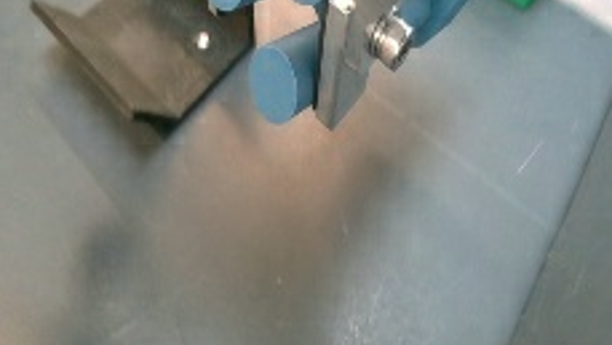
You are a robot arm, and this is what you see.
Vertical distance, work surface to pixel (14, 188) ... 0.000 metres
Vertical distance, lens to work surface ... 0.219 metres
